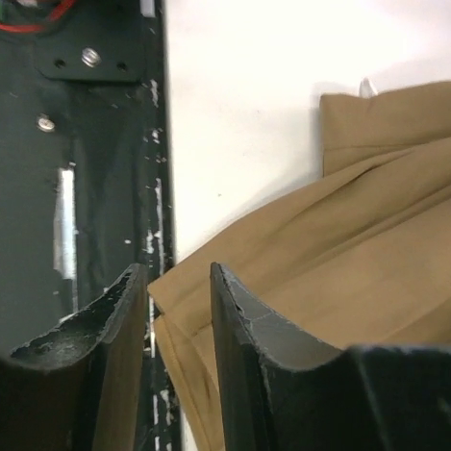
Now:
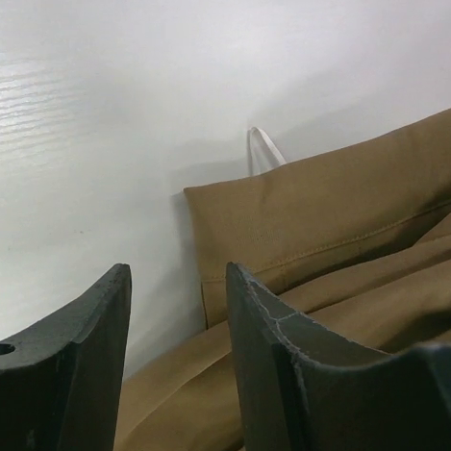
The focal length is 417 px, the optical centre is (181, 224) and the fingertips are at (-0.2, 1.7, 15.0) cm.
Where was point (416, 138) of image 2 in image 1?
out of view
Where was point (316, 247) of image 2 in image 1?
[399, 140]
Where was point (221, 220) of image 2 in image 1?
[342, 115]
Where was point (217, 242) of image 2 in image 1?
[338, 127]
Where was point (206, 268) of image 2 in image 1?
[328, 140]
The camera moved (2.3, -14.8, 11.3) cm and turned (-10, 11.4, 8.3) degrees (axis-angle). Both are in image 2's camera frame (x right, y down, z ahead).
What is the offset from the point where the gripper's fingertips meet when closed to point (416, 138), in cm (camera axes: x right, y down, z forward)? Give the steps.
Match in image 1: out of view, so can't triangulate
Estimated depth ≈ 18.6 cm
Right of the camera = (x - centre x) * depth / focal length = (416 - 181) * 18.6 / 417 = 10.5 cm
Down from the camera = (y - centre y) * depth / focal length = (138 - 224) * 18.6 / 417 = -3.8 cm
Offset = (right, down, depth) - fingertips = (10.5, -3.8, 18.6) - (-0.2, 1.7, 15.0) = (10.7, -5.5, 3.6) cm
If I closed now, would that point be between the fingertips? no
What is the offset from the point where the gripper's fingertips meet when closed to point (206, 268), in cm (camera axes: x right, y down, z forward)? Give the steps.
Match in image 1: (328, 140)
Lens distortion: small
Without the rotation = (328, 140) rotated by (10, -11.4, -8.3) degrees = (226, 52)
Parallax in y = 52 - 268 = -216 px
Pixels from centre = 52 - 224 = -172 px
Depth = (focal length * move down - pixels from centre * move ahead) / parallax = (417 * (-14.8) - (-172) * 11.3) / (-216) = (-6171.6 - (-1943.6)) / (-216) = -4228 / (-216) = 19.6 cm
Right of the camera = (x - centre x) * depth / focal length = (206 - 181) * 19.6 / 417 = 1.2 cm
Down from the camera = (y - centre y) * depth / focal length = (268 - 224) * 19.6 / 417 = 2.1 cm
Offset = (right, down, depth) - fingertips = (1.2, 2.1, 19.6) - (-0.2, 1.7, 15.0) = (1.4, 0.4, 4.6) cm
If I closed now, would that point be between the fingertips? no
